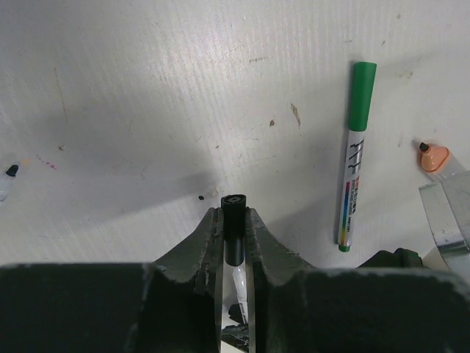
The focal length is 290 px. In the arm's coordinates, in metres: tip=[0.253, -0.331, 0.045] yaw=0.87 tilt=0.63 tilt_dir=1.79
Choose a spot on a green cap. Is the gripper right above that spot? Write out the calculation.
Green cap: at (362, 97)
Where the gripper would land: (217, 193)
Gap right in the picture ≈ 0.090 m
Gap up in the picture ≈ 0.053 m
Picture right, in the arm's axes = (cos(yaw), sin(yaw)) = (cos(0.87), sin(0.87)) = (0.645, 0.764)
Picture up, in the arm's axes = (-sin(yaw), cos(yaw)) = (-0.764, 0.645)
Move = gap right · picture right + gap up · picture up = 0.090 · (0.645, 0.764) + 0.053 · (-0.764, 0.645) = (0.018, 0.103) m
Goal = tip + move = (0.253, -0.331) + (0.018, 0.103) = (0.271, -0.228) m
Length of the move = √(0.018² + 0.103²) = 0.105 m
Lined up (within 0.02 m)? 0.105 ≥ 0.02, so no
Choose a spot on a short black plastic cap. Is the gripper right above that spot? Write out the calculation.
Short black plastic cap: at (233, 202)
Where the gripper would land: (217, 193)
Gap right in the picture ≈ -0.006 m, after correcting for the viewing angle (in raw pixels, the point is right of the landing spot)
Gap up in the picture ≈ 0.013 m, after correcting for the viewing angle (in raw pixels, the point is below the landing spot)
Picture right, in the arm's axes = (cos(yaw), sin(yaw)) = (cos(0.87), sin(0.87)) = (0.645, 0.764)
Picture up, in the arm's axes = (-sin(yaw), cos(yaw)) = (-0.764, 0.645)
Move = gap right · picture right + gap up · picture up = -0.006 · (0.645, 0.764) + 0.013 · (-0.764, 0.645) = (-0.014, 0.004) m
Goal = tip + move = (0.253, -0.331) + (-0.014, 0.004) = (0.239, -0.327) m
Length of the move = √((-0.014)² + 0.004²) = 0.015 m
Lined up (within 0.02 m)? 0.015 < 0.02, so yes
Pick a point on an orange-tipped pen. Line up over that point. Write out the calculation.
Orange-tipped pen: at (432, 158)
Where the gripper would land: (217, 193)
Gap right in the picture ≈ 0.169 m
Gap up in the picture ≈ 0.006 m
Picture right, in the arm's axes = (cos(yaw), sin(yaw)) = (cos(0.87), sin(0.87)) = (0.645, 0.764)
Picture up, in the arm's axes = (-sin(yaw), cos(yaw)) = (-0.764, 0.645)
Move = gap right · picture right + gap up · picture up = 0.169 · (0.645, 0.764) + 0.006 · (-0.764, 0.645) = (0.104, 0.133) m
Goal = tip + move = (0.253, -0.331) + (0.104, 0.133) = (0.357, -0.198) m
Length of the move = √(0.104² + 0.133²) = 0.169 m
Lined up to begin with (within 0.02 m)? 0.169 ≥ 0.02, so no
